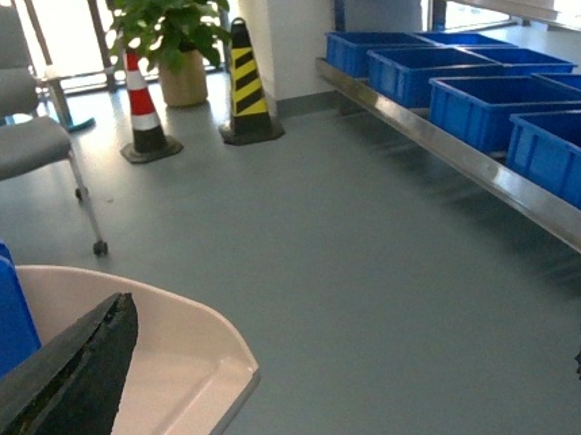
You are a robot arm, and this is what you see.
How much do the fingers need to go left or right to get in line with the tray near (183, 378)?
Left: 7.4cm.
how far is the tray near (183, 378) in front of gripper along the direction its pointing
11.4cm.
